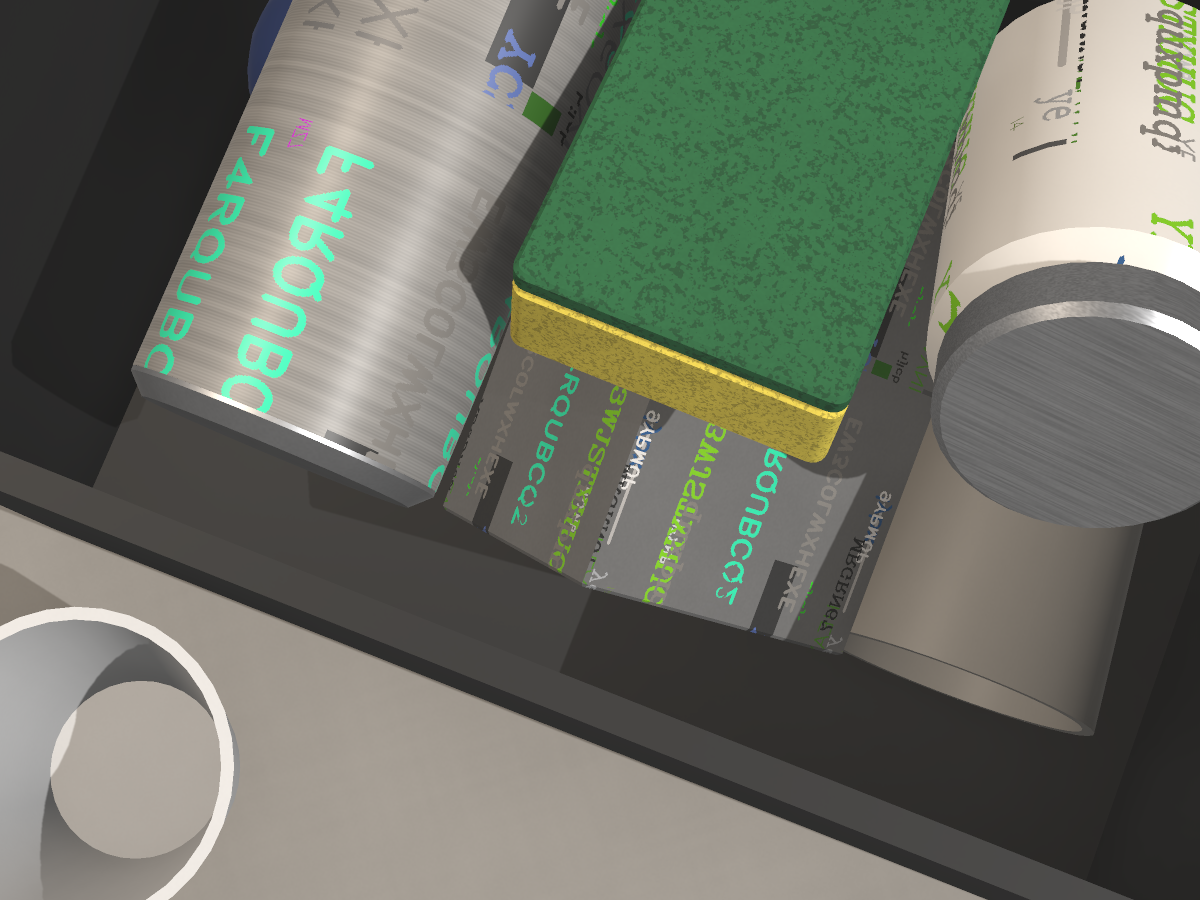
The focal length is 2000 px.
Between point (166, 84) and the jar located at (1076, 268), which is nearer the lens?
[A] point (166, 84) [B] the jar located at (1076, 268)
B
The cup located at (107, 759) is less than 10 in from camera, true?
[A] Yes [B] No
B
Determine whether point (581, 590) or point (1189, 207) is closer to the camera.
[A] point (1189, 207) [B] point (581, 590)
A
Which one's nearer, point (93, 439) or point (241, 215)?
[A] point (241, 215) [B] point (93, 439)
A
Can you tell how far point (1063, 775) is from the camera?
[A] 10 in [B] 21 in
B
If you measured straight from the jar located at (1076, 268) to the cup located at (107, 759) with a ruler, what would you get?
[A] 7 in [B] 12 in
B
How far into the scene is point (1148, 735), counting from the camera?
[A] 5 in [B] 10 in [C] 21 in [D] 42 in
C
